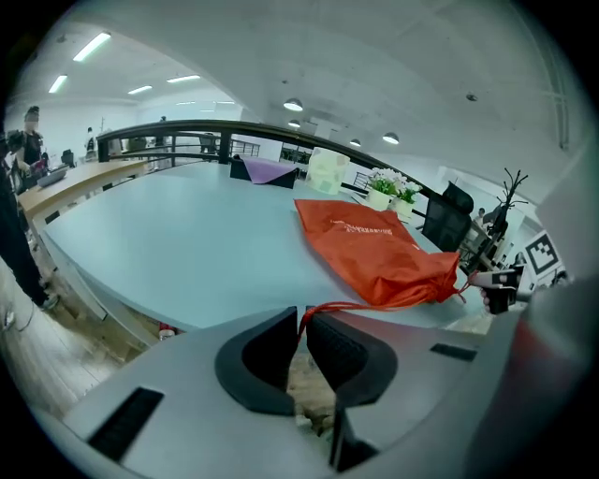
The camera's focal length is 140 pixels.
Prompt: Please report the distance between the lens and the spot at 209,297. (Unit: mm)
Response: 111

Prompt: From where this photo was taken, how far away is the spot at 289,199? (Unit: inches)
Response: 15.9

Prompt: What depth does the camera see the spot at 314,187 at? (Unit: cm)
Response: 61.8

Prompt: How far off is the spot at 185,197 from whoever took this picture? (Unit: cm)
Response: 25.7

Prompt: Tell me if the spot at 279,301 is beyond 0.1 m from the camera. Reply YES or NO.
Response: YES

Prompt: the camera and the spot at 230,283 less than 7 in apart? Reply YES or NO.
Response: YES

